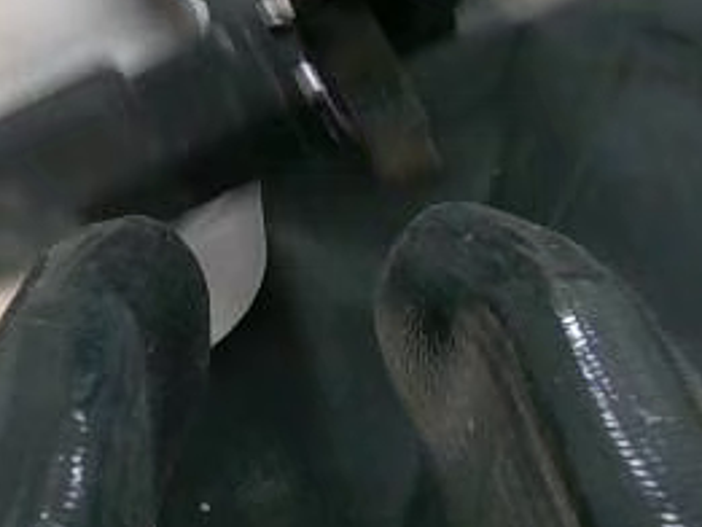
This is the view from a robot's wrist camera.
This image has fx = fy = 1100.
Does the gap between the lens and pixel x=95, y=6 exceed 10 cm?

Yes.

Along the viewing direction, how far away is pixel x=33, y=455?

Around 6.2 cm.

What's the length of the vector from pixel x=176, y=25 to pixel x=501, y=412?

Around 11.3 cm.

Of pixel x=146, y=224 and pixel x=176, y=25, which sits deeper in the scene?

Pixel x=176, y=25.

